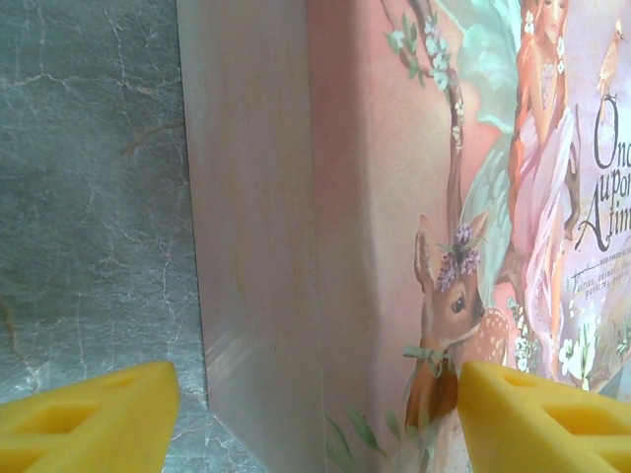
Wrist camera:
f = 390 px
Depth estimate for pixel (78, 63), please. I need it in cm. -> 11.0 centimetres
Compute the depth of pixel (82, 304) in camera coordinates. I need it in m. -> 0.116 metres
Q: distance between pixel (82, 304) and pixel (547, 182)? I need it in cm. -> 14.2 centimetres
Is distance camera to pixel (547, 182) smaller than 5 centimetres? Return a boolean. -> false
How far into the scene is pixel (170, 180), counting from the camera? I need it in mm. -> 129 millimetres
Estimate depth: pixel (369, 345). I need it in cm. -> 7.1 centimetres
